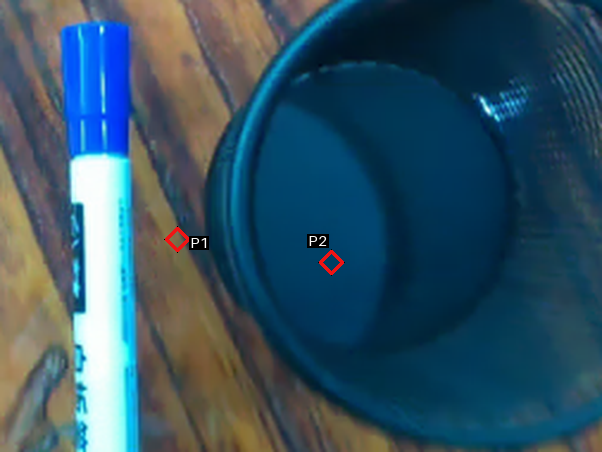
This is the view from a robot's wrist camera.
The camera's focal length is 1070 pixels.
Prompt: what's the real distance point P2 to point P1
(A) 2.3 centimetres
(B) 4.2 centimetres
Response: (B) 4.2 centimetres

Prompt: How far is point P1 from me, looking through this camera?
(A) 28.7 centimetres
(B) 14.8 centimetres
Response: (A) 28.7 centimetres

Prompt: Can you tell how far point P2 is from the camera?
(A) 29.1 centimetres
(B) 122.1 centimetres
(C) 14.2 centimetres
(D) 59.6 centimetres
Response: (A) 29.1 centimetres

